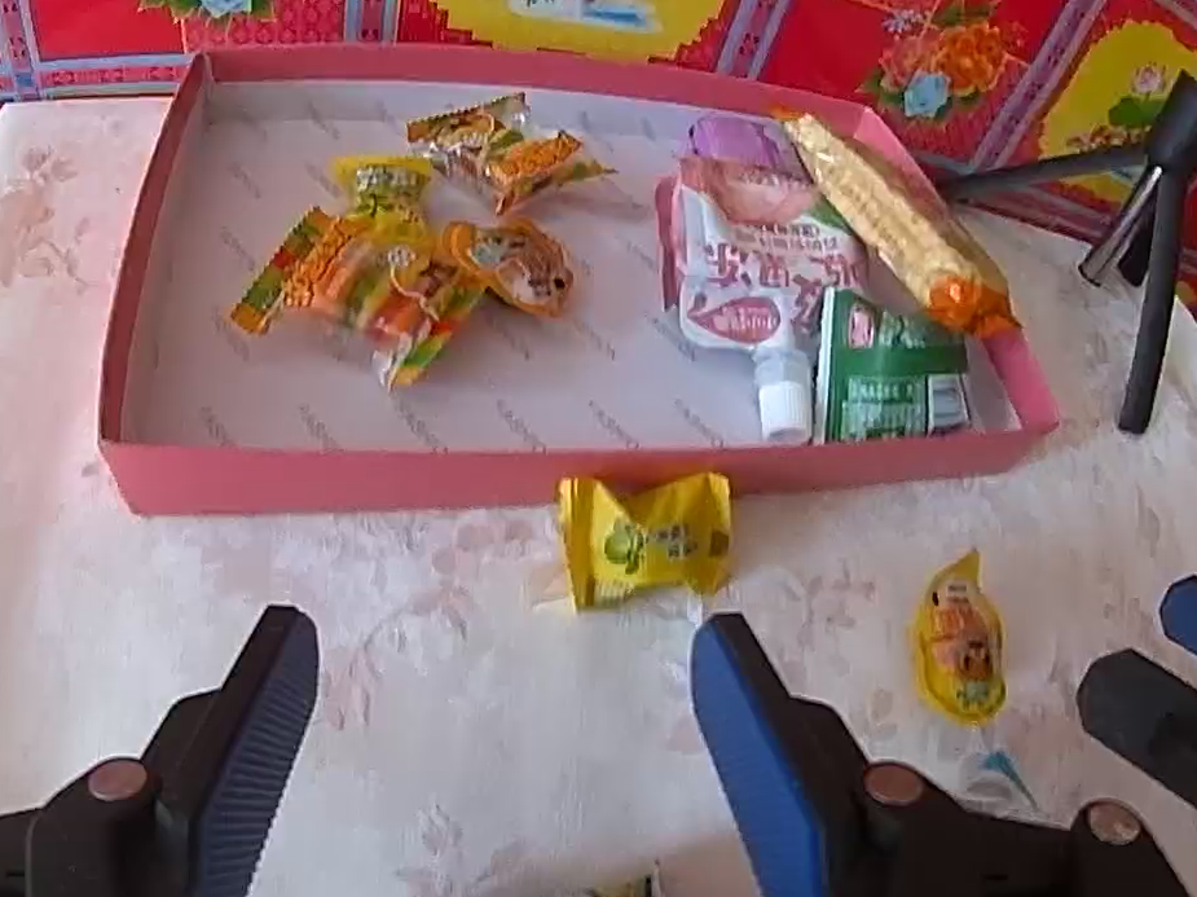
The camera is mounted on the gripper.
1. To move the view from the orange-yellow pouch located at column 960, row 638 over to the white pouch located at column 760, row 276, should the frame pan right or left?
left
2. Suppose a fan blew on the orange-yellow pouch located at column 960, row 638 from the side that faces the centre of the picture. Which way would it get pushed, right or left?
right
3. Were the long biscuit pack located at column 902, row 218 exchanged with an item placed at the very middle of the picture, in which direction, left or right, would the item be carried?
right
